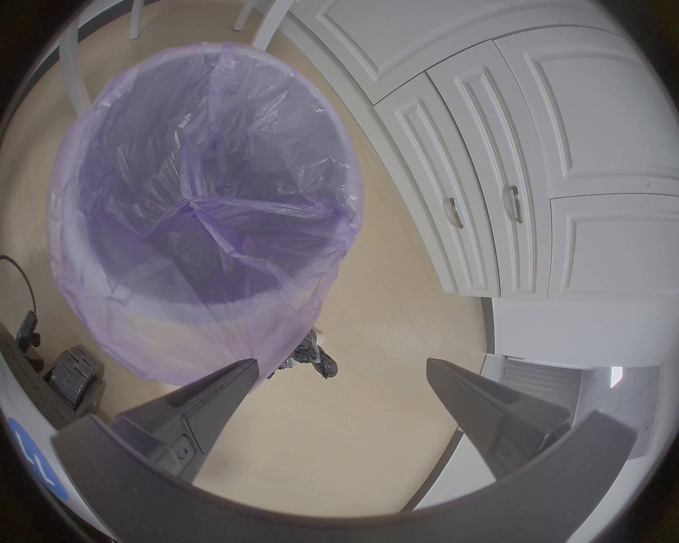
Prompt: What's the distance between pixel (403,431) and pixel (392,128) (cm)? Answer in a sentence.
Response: The real-world distance between pixel (403,431) and pixel (392,128) is approximately 117.2cm.

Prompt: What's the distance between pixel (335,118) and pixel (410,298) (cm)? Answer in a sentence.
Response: The real-world distance between pixel (335,118) and pixel (410,298) is approximately 60.0cm.

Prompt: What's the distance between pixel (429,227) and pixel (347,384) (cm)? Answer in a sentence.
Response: The real-world distance between pixel (429,227) and pixel (347,384) is approximately 58.3cm.

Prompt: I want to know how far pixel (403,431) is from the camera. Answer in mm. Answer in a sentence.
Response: The z-distance from the camera to pixel (403,431) is 649mm.

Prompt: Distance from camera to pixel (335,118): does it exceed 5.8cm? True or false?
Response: true

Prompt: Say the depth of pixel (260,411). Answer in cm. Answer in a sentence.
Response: From the viewpoint of this photo, pixel (260,411) is 31.4cm away.

